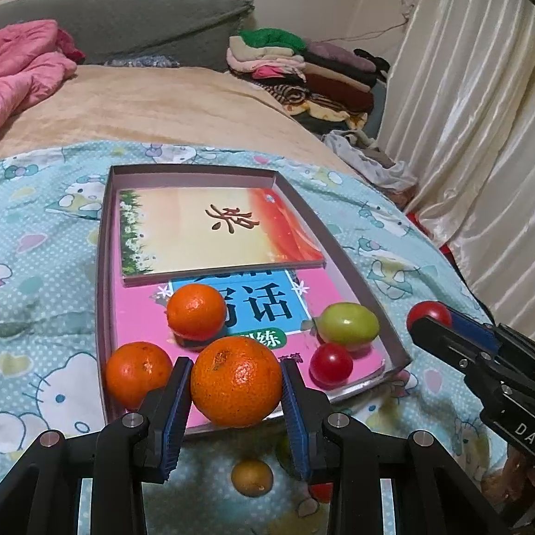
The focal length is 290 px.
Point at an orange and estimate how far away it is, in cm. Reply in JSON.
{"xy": [235, 375], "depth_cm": 10.1}
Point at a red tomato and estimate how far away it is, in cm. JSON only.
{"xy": [330, 367], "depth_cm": 18.9}
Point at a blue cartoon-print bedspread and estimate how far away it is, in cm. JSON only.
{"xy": [12, 273], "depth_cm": 18.8}
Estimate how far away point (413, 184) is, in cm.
119.0
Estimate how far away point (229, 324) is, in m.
0.224
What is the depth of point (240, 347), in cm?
11.0
